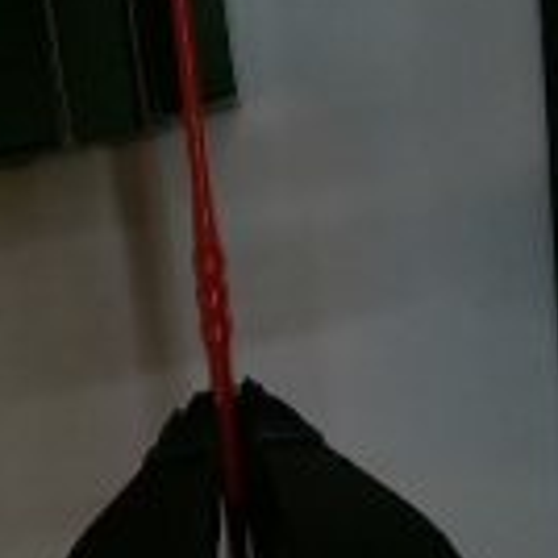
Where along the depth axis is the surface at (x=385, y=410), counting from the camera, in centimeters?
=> 21.7 centimetres
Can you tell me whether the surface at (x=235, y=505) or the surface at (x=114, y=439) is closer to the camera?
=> the surface at (x=235, y=505)
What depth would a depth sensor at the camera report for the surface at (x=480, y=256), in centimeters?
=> 21.3 centimetres
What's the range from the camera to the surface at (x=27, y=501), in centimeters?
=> 21.5 centimetres
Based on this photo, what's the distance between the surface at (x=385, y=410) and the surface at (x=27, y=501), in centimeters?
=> 12.5 centimetres
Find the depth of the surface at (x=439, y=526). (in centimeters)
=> 22.2 centimetres
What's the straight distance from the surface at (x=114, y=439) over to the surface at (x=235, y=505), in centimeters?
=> 11.1 centimetres
